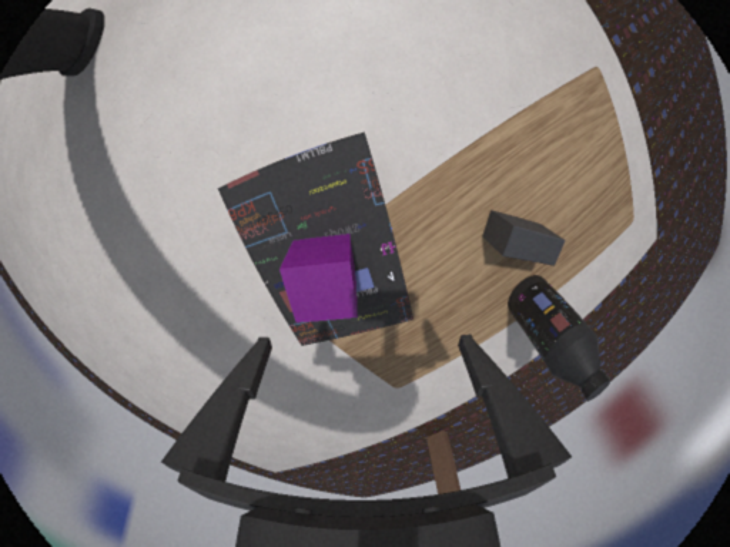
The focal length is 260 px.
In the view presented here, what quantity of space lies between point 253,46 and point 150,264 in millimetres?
262

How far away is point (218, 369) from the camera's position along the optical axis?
1.095 feet

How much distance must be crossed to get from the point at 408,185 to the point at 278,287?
0.156 m

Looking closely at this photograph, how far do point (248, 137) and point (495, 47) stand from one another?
0.234 m

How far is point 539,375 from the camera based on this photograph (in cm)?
190.3

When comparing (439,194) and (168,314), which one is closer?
(439,194)

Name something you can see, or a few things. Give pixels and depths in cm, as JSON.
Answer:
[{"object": "block", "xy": [522, 238], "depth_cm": 19.5}, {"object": "book", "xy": [317, 210], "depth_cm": 21.0}, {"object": "bottle", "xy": [559, 335], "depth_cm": 19.7}]

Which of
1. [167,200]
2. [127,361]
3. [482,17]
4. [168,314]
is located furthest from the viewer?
[127,361]

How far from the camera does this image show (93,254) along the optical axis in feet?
0.722

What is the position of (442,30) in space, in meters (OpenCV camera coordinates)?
(0.065, -0.203, 0.141)

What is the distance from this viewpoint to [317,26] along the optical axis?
13.8 centimetres

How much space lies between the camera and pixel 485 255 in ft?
0.834

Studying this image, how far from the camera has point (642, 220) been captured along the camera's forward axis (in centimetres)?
23.3

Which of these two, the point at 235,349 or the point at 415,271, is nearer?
the point at 415,271

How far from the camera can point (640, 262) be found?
4.338ft

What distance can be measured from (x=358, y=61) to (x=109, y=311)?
487 millimetres

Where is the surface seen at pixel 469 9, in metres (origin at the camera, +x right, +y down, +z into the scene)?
(0.091, -0.231, 0.126)

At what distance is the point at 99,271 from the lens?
234 millimetres
